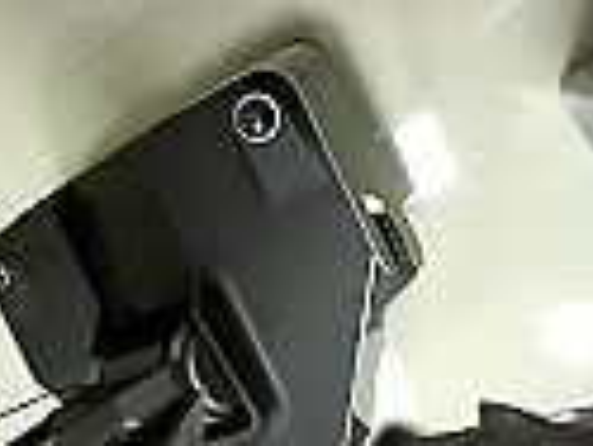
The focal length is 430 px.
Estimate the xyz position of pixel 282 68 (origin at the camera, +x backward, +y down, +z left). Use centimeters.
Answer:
(-46.6, -16.8, 1.6)

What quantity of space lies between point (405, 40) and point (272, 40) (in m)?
0.217

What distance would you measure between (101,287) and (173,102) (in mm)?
375

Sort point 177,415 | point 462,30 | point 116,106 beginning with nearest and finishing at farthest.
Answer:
1. point 177,415
2. point 462,30
3. point 116,106

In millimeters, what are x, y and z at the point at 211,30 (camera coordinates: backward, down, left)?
(-748, -339, 151)

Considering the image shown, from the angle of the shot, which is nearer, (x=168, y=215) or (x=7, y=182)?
(x=168, y=215)

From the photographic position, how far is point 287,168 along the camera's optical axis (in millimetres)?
486

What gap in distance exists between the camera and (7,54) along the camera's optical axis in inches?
34.30

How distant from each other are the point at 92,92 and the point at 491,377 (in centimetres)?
95.1

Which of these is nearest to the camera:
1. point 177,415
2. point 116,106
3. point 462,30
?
point 177,415

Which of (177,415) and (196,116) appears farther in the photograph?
(196,116)

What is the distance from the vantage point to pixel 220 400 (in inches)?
21.76

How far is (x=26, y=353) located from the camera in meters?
0.713

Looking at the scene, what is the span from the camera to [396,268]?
50.0 cm

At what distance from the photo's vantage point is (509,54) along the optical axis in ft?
2.103

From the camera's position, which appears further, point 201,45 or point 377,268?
point 201,45

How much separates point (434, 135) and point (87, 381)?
2.255ft

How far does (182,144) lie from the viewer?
52.4 cm

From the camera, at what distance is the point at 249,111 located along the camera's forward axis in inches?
18.51

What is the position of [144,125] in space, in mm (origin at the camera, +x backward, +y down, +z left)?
(-840, -194, 303)

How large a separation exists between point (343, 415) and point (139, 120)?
0.654 meters

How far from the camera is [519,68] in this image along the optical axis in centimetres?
64.4

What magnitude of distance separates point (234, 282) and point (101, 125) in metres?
0.537
